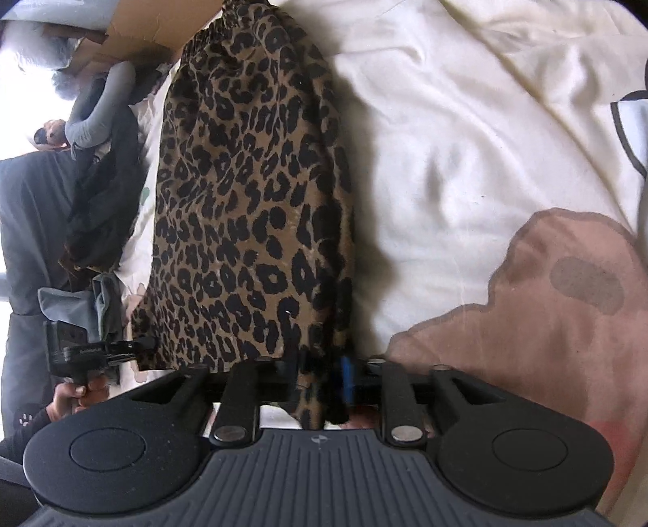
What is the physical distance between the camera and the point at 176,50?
0.54 meters

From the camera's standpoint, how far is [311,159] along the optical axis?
0.14m

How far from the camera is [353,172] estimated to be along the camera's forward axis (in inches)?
5.83

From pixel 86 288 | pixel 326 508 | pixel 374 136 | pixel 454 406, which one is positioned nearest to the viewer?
pixel 326 508

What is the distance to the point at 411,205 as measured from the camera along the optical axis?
131 mm

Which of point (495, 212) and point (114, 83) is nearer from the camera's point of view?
point (495, 212)

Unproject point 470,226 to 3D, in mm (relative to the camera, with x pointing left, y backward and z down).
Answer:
(-61, -114, -19)

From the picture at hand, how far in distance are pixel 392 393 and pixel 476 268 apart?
0.224 ft

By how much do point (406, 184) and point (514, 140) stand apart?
5.6cm

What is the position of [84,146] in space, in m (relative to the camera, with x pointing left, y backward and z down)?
(0.640, -0.564, -0.338)

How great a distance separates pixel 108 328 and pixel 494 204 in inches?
29.20

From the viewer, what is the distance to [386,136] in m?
0.14

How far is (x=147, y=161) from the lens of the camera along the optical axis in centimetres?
47.9

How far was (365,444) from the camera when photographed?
52 mm

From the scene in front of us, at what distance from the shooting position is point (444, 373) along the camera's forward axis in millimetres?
83

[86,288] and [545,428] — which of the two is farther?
[86,288]

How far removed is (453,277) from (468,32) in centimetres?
12.9

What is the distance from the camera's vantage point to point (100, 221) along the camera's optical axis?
48.6 centimetres

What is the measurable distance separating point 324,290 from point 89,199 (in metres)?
0.67

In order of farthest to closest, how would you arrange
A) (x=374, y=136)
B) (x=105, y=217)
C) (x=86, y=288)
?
(x=86, y=288), (x=105, y=217), (x=374, y=136)

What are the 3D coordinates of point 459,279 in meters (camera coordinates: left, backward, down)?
(-0.058, -0.118, 0.003)

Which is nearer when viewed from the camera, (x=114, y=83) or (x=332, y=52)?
(x=332, y=52)

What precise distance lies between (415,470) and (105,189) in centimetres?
71.1
